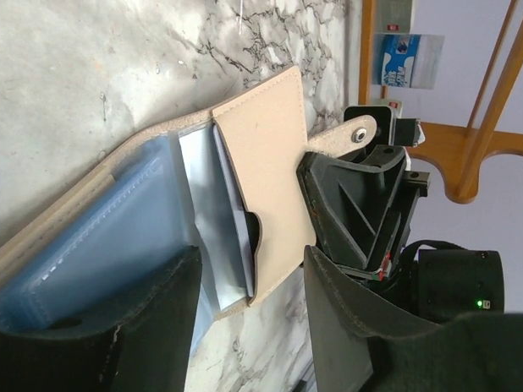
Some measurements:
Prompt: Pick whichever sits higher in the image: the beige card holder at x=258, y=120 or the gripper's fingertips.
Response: the beige card holder at x=258, y=120

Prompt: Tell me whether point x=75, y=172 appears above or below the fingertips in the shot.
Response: above

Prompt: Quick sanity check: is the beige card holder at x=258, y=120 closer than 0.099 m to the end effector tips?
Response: yes

